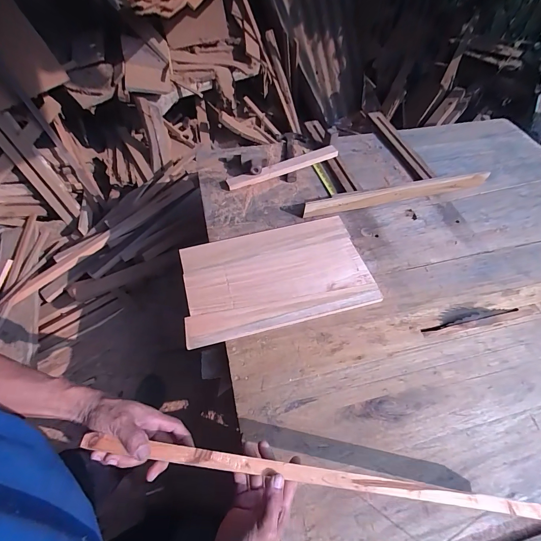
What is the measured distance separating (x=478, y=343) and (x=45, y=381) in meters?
0.849

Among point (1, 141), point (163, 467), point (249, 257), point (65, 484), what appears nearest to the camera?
point (65, 484)

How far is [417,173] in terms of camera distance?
1089 millimetres

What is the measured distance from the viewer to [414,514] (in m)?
0.515

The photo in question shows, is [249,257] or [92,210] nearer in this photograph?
[249,257]

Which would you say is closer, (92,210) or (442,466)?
(442,466)

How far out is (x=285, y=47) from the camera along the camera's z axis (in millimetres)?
2096

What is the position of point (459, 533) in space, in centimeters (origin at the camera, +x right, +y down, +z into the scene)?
(32.6, 45.4, 51.0)

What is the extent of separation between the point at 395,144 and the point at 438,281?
2.173 feet

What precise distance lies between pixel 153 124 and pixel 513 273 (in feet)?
6.454

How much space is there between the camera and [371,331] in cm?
72.0

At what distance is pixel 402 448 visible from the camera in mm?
577

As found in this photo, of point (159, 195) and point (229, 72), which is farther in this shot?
point (229, 72)

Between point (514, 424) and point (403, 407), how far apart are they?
0.746 feet

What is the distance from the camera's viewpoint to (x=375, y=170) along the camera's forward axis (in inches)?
43.01

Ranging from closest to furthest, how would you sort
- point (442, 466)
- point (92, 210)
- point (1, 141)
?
point (442, 466) < point (1, 141) < point (92, 210)

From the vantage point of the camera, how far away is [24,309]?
1.326 metres

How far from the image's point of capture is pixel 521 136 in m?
1.213

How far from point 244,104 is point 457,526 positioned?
2.656 m

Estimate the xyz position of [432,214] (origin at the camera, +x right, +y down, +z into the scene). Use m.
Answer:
(0.502, -0.172, 0.955)

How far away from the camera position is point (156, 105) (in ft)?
6.055

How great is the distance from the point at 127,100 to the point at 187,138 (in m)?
0.708

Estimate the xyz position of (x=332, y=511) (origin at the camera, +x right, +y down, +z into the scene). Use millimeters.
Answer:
(108, 419, 515)
